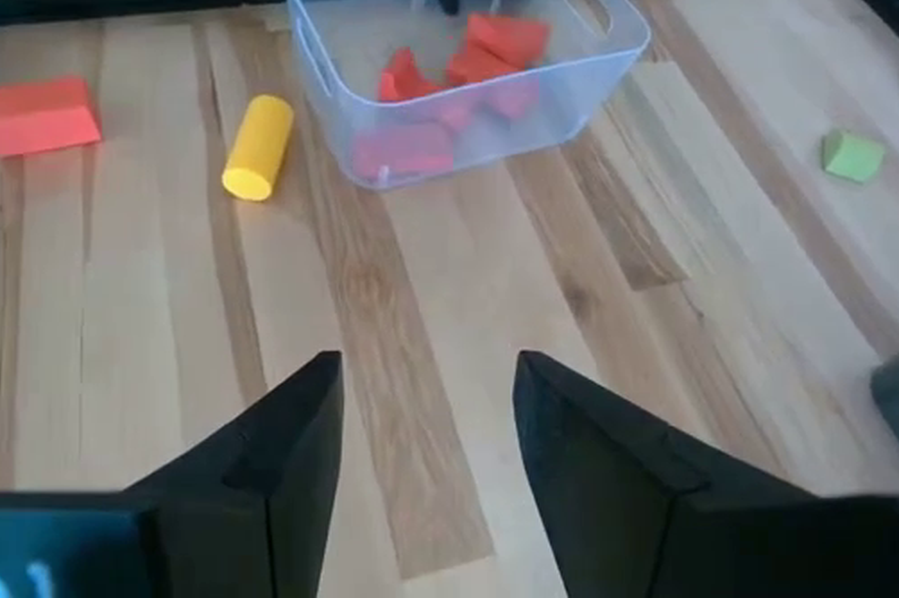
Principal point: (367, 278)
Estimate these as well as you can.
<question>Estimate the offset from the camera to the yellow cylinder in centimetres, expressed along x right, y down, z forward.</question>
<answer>[-6.5, -9.2, 35.0]</answer>
